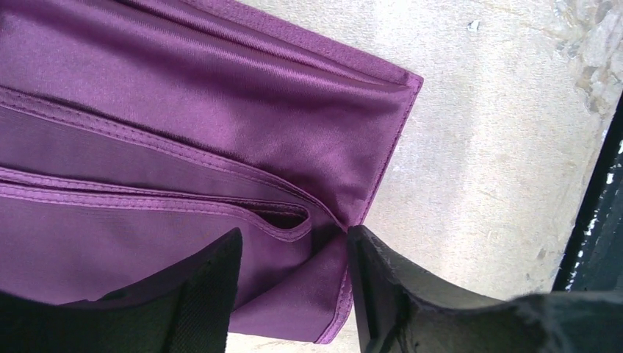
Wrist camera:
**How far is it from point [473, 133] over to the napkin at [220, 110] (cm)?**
It comes to 13.2 cm.

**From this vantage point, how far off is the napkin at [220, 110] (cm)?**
14.4 cm.

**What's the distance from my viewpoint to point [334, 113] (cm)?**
Roughly 15.0 cm.

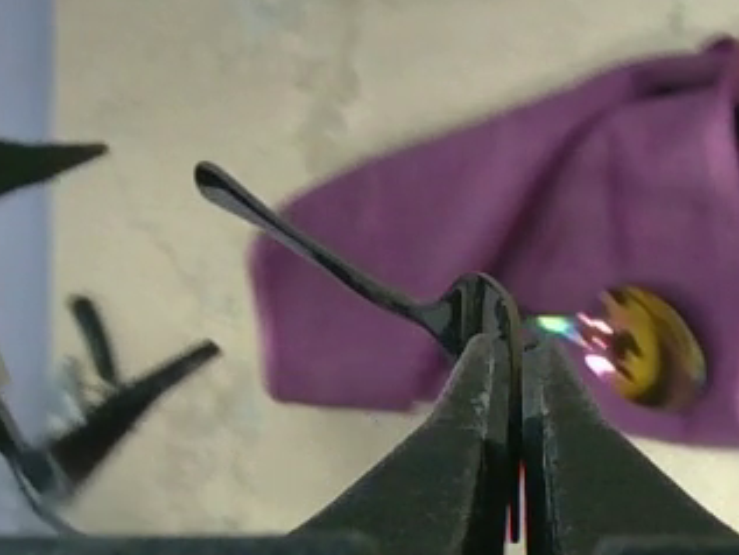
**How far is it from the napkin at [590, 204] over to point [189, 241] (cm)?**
It comes to 29.7 cm.

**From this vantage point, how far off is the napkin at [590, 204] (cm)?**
34.6 cm.

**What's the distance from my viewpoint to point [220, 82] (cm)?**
Roughly 54.9 cm.

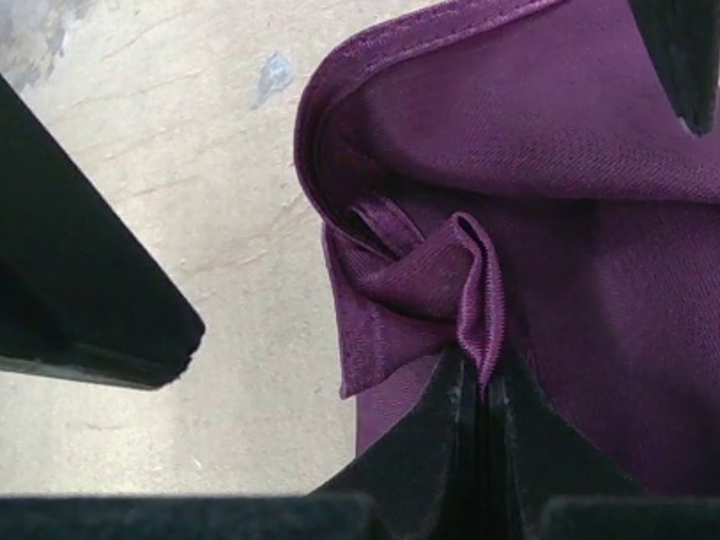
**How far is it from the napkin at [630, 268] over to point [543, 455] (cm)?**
It comes to 5.4 cm.

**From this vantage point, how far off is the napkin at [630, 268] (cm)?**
12.8 cm.

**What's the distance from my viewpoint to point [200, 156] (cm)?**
Roughly 25.1 cm.

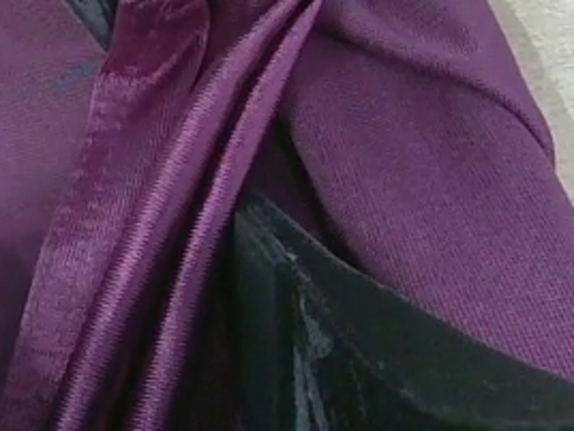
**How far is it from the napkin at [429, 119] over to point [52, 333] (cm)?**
It comes to 6.4 cm.

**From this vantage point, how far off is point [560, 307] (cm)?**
13.4 cm.

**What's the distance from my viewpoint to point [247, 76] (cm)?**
Roughly 14.3 cm.

